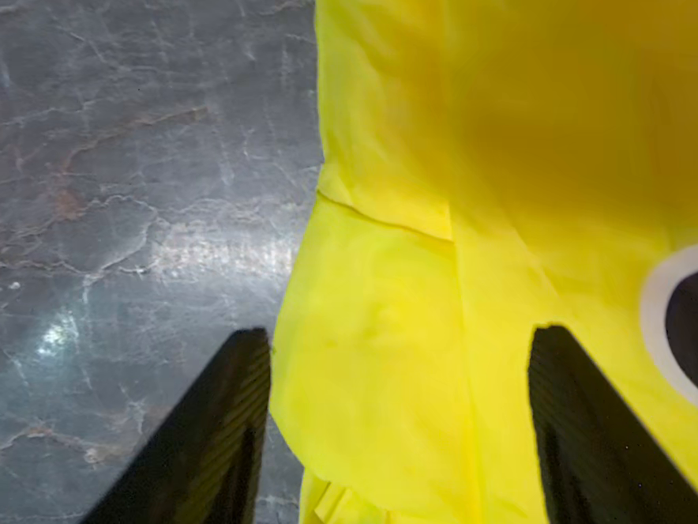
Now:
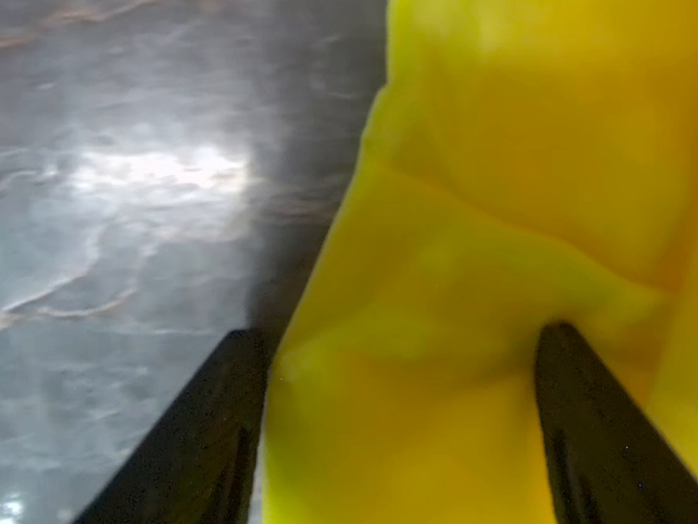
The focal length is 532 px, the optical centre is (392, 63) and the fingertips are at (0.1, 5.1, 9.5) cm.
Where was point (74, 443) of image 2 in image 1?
[131, 346]
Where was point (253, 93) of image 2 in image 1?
[217, 157]
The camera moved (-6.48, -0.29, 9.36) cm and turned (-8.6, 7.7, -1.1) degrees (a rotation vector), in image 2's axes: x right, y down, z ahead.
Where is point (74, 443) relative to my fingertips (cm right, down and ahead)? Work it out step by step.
In image 1: (131, 346)
Lens distortion: small
Without the rotation = (131, 346) rotated by (8.6, -7.7, 1.1) degrees = (52, 262)
Parallax in y = 262 - 443 = -181 px
Pixels from centre = 262 - 63 = 199 px
Depth = (focal length × move down - pixels from centre × move ahead) / parallax = (532 × (-0.29) - 199 × 9.36) / (-181) = (-154.28 - 1862.64) / (-181) = -2016.92 / (-181) = 11.1 cm
Right of the camera ≈ -6.6 cm
Down from the camera ≈ 7.4 cm
From the fingertips = (right, down, depth) - fingertips = (-6.6, 7.4, 11.1) - (0.1, 5.1, 9.5) = (-6.7, 2.3, 1.6) cm
Is that point where the fingertips would close? no
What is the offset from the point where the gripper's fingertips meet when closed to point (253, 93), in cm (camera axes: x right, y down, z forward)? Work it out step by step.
In image 1: (217, 157)
Lens distortion: small
Without the rotation = (217, 157) rotated by (8.6, -7.7, 1.1) degrees = (136, 75)
Parallax in x = 136 - 253 = -117 px
Pixels from centre = 136 - 392 = -256 px
Depth = (focal length × move right - pixels from centre × move ahead) / parallax = (532 × (-6.48) - (-256) × 9.36) / (-117) = (-3447.36 - (-2396.16)) / (-117) = -1051.2 / (-117) = 9.0 cm
Right of the camera = (x - centre x) × depth / focal length = (253 - 392) × 9.0 / 532 = -2.4 cm
Down from the camera = (y - centre y) × depth / focal length = (93 - 63) × 9.0 / 532 = 0.5 cm
From the fingertips = (right, down, depth) - fingertips = (-2.4, 0.5, 9.0) - (0.1, 5.1, 9.5) = (-2.5, -4.6, -0.5) cm
Is that point where the fingertips would close? no
